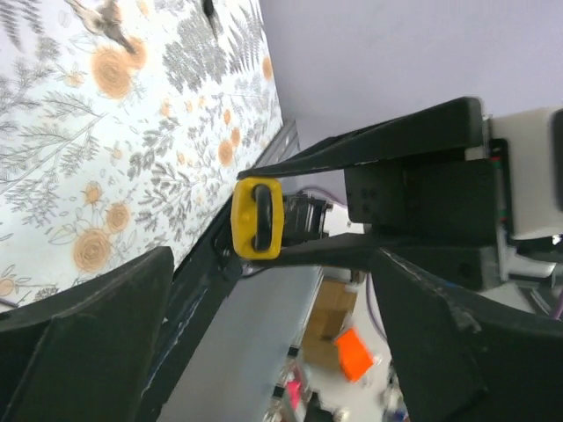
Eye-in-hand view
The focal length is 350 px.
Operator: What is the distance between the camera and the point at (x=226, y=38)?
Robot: around 19.9 inches
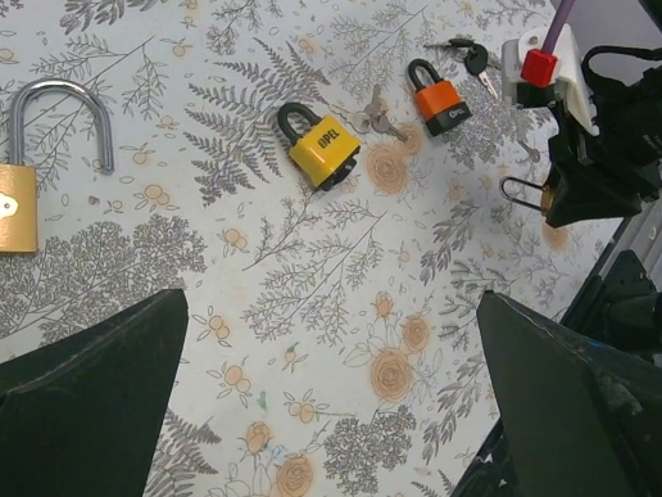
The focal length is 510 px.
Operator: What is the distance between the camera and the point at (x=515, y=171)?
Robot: around 20.3 inches
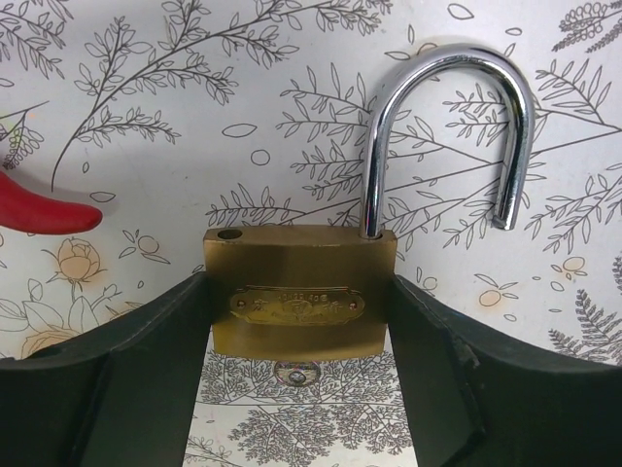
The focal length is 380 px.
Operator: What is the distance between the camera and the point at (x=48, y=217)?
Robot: around 4.8 inches
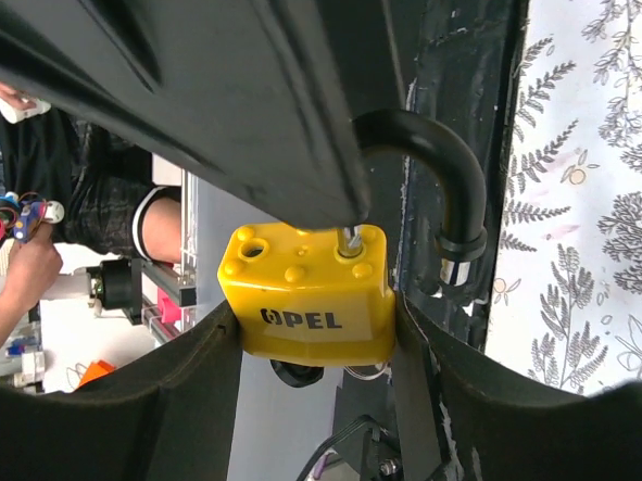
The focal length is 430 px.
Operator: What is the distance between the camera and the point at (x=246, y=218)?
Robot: around 20.8 inches
